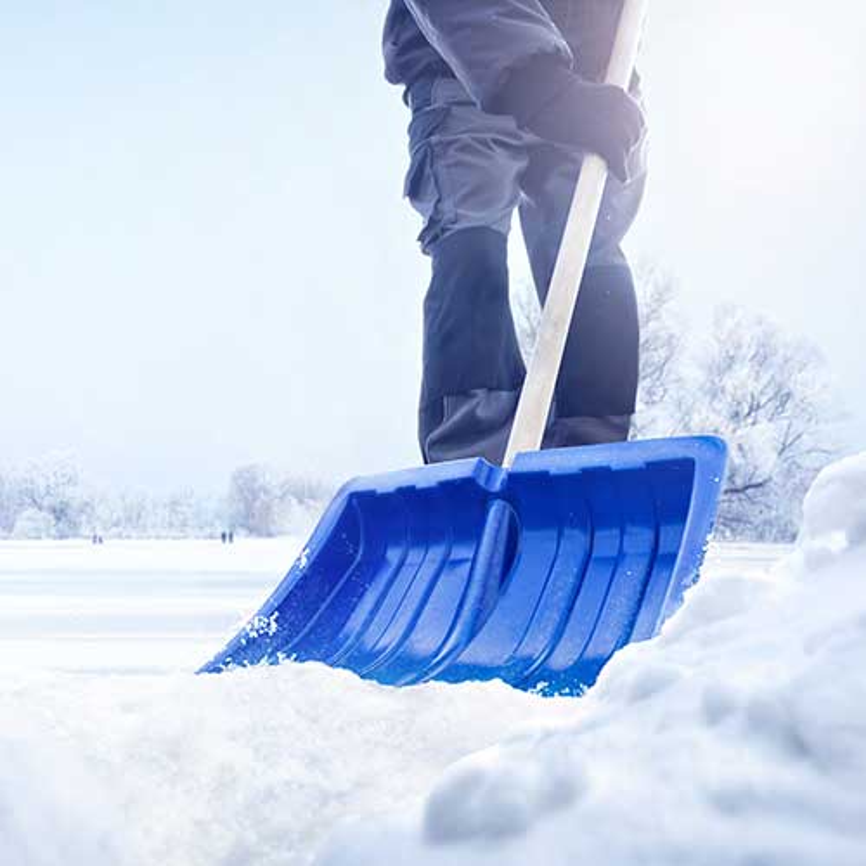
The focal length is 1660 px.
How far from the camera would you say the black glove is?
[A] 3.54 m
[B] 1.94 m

B

